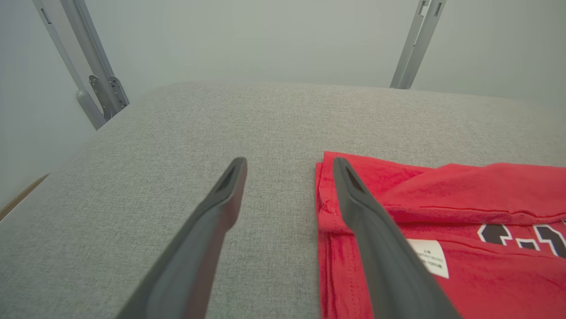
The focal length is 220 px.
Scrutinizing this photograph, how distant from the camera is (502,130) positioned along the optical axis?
1.004 ft

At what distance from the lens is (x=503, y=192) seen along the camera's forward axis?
18.8 centimetres

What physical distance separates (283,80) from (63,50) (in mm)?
640

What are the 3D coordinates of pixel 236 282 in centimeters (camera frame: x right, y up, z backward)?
(-3.4, -9.5, -15.7)

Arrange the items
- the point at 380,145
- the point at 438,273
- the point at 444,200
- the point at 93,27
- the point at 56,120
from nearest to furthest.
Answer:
the point at 438,273, the point at 444,200, the point at 380,145, the point at 56,120, the point at 93,27

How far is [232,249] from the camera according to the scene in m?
0.172

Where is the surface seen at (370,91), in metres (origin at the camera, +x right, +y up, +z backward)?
(0.165, 0.113, -0.403)

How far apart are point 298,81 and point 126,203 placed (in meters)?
0.642

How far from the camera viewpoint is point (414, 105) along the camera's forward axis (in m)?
0.360

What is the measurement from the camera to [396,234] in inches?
2.58

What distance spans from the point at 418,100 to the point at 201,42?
62.9 centimetres

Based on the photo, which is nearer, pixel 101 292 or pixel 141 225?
pixel 101 292

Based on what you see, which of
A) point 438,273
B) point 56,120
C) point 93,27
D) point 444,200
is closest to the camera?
point 438,273

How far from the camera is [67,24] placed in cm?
60.3

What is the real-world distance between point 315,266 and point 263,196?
76 mm

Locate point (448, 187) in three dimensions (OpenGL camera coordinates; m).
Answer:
(0.145, -0.031, -0.185)

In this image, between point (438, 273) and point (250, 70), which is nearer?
point (438, 273)

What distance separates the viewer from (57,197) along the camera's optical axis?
0.209 m

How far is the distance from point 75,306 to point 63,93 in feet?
2.296

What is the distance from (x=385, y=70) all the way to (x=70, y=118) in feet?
3.219

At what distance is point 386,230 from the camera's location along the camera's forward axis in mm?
67

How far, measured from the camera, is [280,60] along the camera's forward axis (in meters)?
0.700

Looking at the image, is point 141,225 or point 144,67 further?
point 144,67
